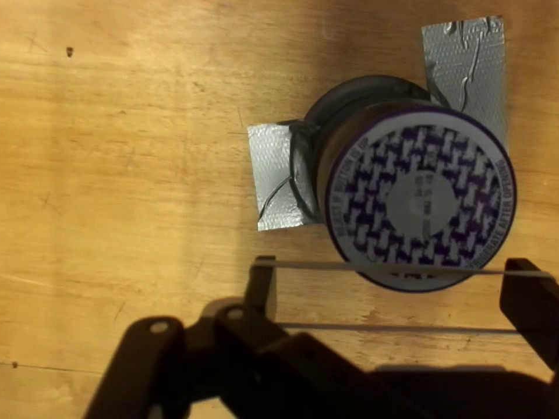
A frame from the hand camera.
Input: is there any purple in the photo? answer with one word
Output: yes
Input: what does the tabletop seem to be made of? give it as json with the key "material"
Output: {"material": "wood"}
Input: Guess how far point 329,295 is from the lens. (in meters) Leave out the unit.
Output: 0.298
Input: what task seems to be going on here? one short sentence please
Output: a gripper seems to be reaching for a jar, maybe to grasp it or work on its lid.
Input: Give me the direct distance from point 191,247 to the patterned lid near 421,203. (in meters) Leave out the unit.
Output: 0.187
